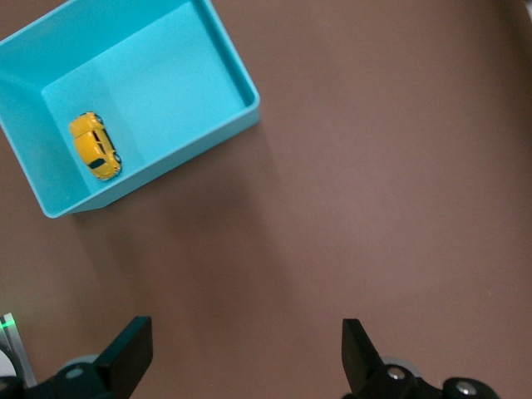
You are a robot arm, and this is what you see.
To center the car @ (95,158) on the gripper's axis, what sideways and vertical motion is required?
9.9 inches left and 4.0 inches up
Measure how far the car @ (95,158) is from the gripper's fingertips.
around 16.7 inches
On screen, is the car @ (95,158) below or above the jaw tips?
above
